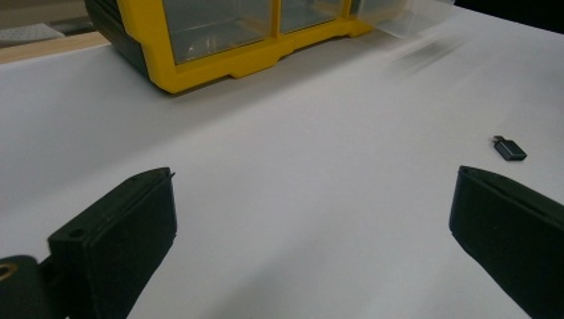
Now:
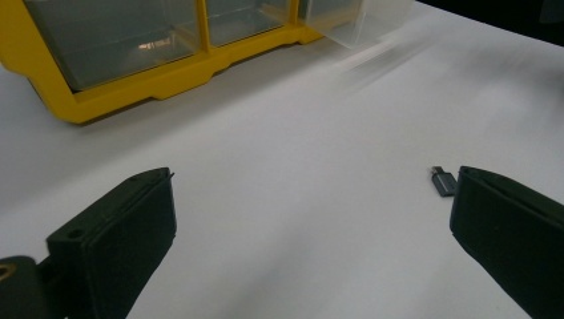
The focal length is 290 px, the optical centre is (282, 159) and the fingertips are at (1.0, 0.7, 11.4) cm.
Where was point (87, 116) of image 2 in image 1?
[181, 86]
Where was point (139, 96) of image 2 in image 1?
[221, 72]
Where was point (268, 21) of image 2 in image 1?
[322, 15]
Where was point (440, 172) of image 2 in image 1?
[502, 140]
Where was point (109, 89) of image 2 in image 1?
[199, 64]
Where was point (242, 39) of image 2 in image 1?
[304, 28]
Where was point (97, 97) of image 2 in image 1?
[192, 70]
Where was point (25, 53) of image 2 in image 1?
[150, 24]
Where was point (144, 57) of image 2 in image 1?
[220, 41]
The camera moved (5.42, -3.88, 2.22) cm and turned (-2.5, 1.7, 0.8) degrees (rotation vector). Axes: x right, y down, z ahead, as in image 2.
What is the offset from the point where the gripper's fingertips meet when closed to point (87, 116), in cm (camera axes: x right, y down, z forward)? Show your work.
Match in image 1: (181, 86)
Lens distortion: small
With the camera's turn undone = (181, 86) rotated by (2.5, -1.7, -0.8) degrees = (169, 73)
Disparity in x = 169 - 87 = 82 px
Pixels from centre = 169 - 282 = -113 px
Depth = (focal length · move right - pixels from centre · move ahead) / disparity = (290 · 5.42 - (-113) · 2.22) / 82 = (1571.8 - (-250.86)) / 82 = 1822.66 / 82 = 22.2 cm
Right of the camera ≈ -15.1 cm
Down from the camera ≈ -3.4 cm
Offset = (right, down, depth) - fingertips = (-15.1, -3.4, 22.2) - (1.0, 0.7, 11.4) = (-16.1, -4.1, 10.8) cm
Between the fingers? no
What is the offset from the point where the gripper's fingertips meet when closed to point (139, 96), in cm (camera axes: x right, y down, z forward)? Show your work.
Match in image 1: (221, 72)
Lens distortion: small
With the camera's turn undone = (221, 72) rotated by (2.5, -1.7, -0.8) degrees = (210, 58)
Disparity in x = 210 - 139 = 71 px
Pixels from centre = 210 - 282 = -72 px
Depth = (focal length · move right - pixels from centre · move ahead) / disparity = (290 · 5.42 - (-72) · 2.22) / 71 = (1571.8 - (-159.84)) / 71 = 1731.64 / 71 = 24.4 cm
Right of the camera ≈ -12.2 cm
Down from the camera ≈ -5.4 cm
Offset = (right, down, depth) - fingertips = (-12.2, -5.4, 24.4) - (1.0, 0.7, 11.4) = (-13.2, -6.1, 13.0) cm
Between the fingers? no
